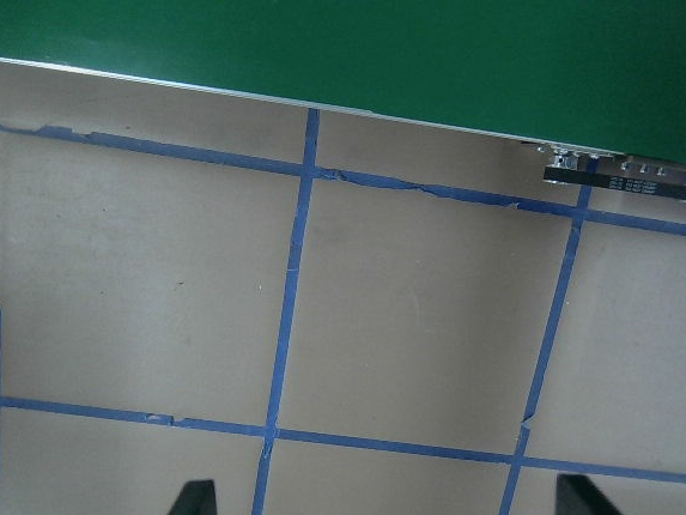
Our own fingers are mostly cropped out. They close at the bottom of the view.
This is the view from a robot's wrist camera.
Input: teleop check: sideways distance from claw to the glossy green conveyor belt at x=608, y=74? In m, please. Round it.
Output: right by 0.17 metres
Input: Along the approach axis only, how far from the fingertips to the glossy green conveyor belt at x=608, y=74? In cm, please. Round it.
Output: 24 centimetres
